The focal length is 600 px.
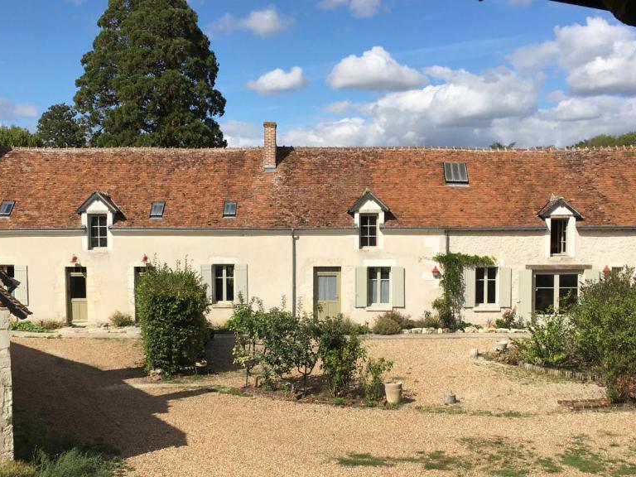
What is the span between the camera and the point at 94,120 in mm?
30625

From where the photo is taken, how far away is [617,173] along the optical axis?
21.9m

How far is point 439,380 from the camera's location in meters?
13.9

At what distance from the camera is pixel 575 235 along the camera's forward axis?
19.9 meters

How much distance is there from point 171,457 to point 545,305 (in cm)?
1492

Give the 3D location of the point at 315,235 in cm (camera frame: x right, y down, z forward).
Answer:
(-7, -9, 1937)

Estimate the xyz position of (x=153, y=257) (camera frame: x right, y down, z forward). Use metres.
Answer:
(-5.33, 0.60, 19.30)

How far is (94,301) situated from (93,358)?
4271 millimetres

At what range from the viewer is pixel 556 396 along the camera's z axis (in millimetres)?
12510

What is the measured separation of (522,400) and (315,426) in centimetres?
449

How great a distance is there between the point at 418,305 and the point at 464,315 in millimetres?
1531

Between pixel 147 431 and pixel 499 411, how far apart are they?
6.59 meters

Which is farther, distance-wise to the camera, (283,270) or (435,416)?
(283,270)

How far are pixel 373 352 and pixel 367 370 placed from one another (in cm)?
379

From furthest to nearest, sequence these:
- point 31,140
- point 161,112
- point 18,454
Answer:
point 31,140, point 161,112, point 18,454

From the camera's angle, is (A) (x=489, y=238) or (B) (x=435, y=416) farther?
(A) (x=489, y=238)

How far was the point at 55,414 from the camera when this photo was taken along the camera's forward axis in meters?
10.8

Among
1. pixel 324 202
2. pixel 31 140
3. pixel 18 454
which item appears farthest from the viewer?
pixel 31 140

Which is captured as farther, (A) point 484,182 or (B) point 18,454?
(A) point 484,182

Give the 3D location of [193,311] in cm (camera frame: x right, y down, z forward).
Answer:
(-290, 171, 1388)

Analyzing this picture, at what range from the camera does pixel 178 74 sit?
29.0 meters

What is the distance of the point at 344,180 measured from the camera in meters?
21.0

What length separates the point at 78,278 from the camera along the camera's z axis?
19.5 meters
